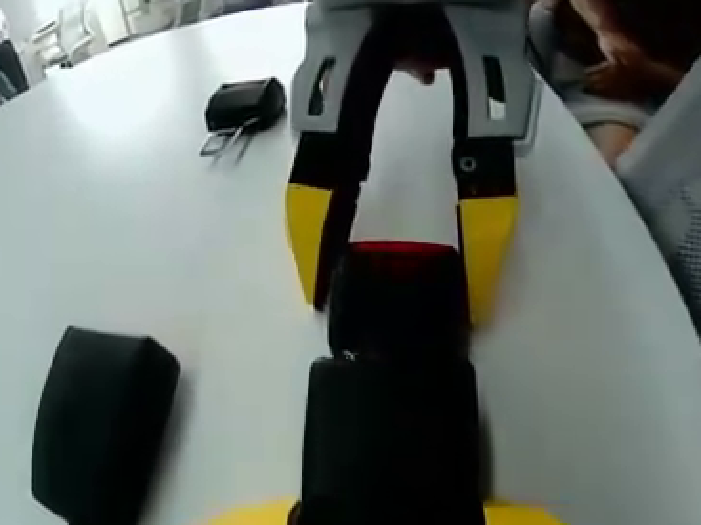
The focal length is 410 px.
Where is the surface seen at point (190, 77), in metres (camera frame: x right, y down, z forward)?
(-0.169, -0.197, 0.371)

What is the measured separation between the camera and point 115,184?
0.828 ft

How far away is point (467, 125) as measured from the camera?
0.14 meters

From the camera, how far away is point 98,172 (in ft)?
0.88

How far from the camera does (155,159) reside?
0.27 m

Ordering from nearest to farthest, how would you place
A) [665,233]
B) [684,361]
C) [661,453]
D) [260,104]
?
1. [661,453]
2. [684,361]
3. [665,233]
4. [260,104]

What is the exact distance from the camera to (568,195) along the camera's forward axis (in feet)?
0.68

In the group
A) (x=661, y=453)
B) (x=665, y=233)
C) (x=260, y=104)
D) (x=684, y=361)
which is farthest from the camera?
(x=260, y=104)

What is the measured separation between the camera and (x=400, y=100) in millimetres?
285

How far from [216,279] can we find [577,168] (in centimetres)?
22.0

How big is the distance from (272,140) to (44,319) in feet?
0.59

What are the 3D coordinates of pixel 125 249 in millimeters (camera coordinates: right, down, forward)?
(-128, -11, 205)

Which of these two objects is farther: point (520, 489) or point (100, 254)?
point (100, 254)

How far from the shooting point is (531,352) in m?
0.15

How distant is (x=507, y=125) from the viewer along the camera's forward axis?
0.13 meters

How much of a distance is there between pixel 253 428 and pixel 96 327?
10.3 centimetres

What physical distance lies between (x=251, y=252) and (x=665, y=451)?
0.673 feet

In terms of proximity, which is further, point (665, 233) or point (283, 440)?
point (665, 233)

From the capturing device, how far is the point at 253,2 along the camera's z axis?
7.028 ft

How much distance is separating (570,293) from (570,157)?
117 mm

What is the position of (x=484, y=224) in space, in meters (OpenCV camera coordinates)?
(0.047, -0.014, 0.137)

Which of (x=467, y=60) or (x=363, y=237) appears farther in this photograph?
(x=363, y=237)

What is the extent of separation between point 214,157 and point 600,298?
0.24 m
